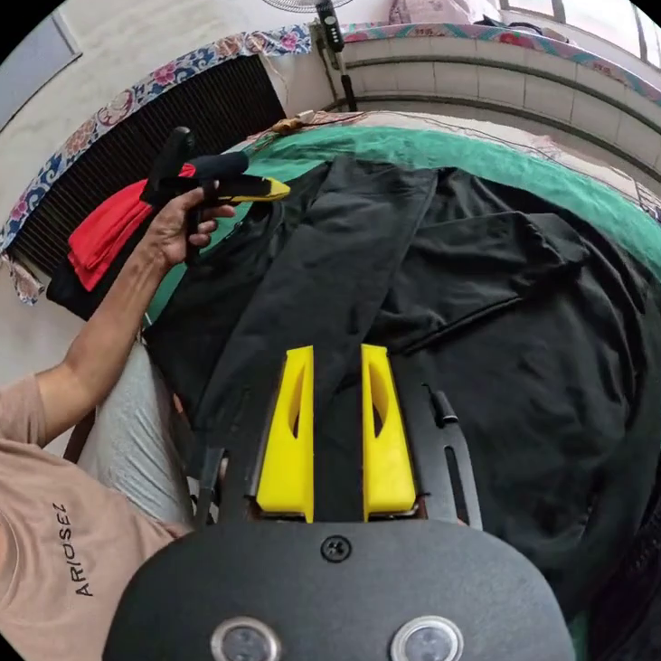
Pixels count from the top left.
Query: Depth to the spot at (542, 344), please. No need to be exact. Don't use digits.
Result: two hundred twenty-two millimetres
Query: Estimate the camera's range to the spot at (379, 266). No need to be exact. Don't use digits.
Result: three hundred thirty-four millimetres
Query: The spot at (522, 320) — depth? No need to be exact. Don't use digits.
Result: two hundred forty-three millimetres
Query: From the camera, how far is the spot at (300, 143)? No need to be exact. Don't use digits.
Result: six hundred eighty millimetres
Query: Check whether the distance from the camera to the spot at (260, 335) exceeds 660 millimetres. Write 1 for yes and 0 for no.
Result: 0
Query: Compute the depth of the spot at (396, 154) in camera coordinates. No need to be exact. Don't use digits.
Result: four hundred ninety-seven millimetres
